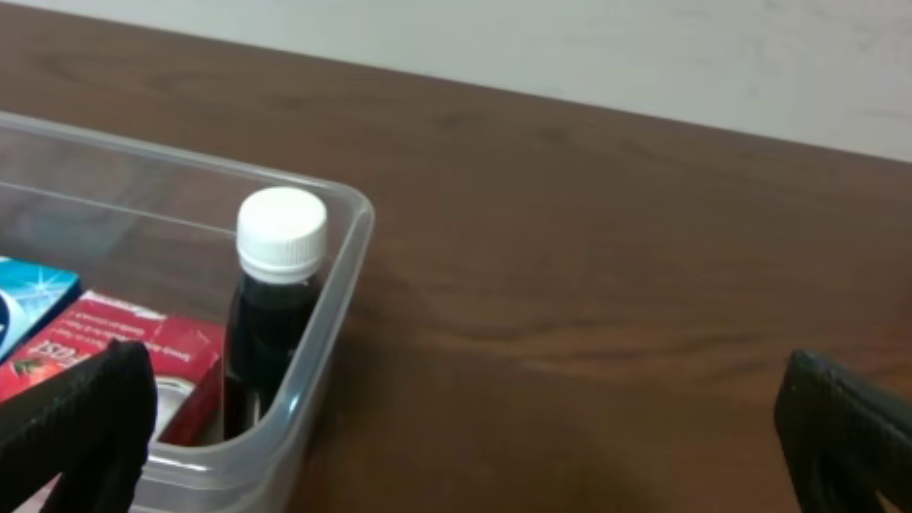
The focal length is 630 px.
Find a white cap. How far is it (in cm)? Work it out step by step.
Pixel: (282, 216)
Edges: (281, 187), (281, 282)
Span in pixels = 282 − 187 = 95 px
Actual span ≈ 3.3 cm
Distance from the camera = focal length × actual span / span in pixels = 630 × 3.3 / 95 = 21.9 cm
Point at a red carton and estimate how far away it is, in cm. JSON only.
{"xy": [183, 341], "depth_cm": 24.8}
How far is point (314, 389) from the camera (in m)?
0.18
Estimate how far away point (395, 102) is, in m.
0.56
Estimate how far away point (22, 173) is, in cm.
27.1
